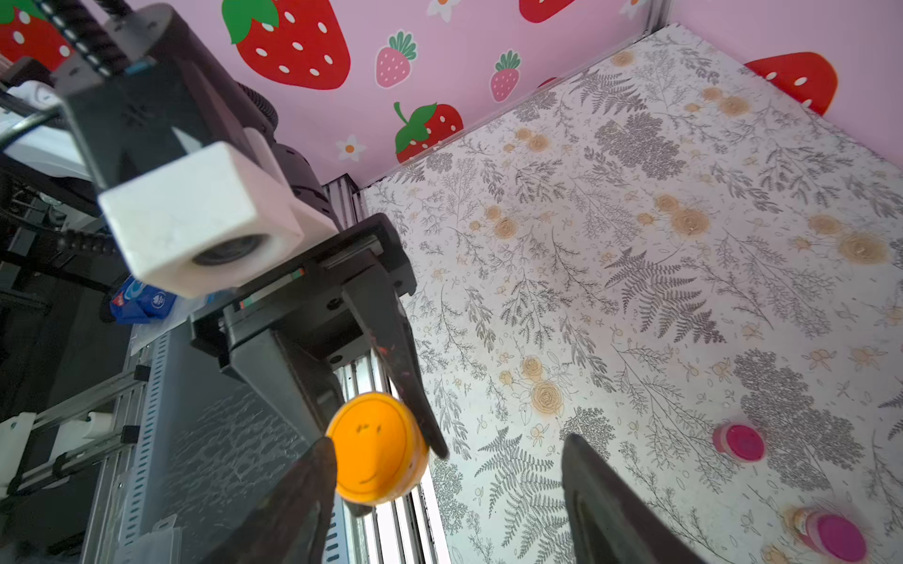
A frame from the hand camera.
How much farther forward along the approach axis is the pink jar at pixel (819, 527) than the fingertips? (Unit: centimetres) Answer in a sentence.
The gripper's remaining advance to be level with the pink jar at pixel (819, 527) is 11.0cm.

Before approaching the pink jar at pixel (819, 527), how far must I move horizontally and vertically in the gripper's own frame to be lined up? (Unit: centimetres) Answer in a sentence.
In the gripper's frame, pointing the fingers straight at the pink jar at pixel (819, 527) calls for a shift of 35.5cm right and 24.6cm down.

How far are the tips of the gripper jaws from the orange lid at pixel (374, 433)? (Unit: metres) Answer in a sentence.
The orange lid at pixel (374, 433) sits 0.028m from the gripper's fingertips.

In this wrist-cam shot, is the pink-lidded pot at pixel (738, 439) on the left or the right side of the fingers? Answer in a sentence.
Compared with the jaws, the pink-lidded pot at pixel (738, 439) is off to the right.

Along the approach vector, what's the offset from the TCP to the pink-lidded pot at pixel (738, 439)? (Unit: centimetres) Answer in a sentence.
The remaining forward travel before the fingers are even with the pink-lidded pot at pixel (738, 439) is 15.7cm.

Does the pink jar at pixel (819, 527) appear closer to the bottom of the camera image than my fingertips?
Yes.

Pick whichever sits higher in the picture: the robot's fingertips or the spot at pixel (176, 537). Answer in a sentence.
The robot's fingertips are higher in the picture.

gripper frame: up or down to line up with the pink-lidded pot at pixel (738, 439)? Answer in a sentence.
In the end effector's frame, the vertical direction toward the pink-lidded pot at pixel (738, 439) is down.

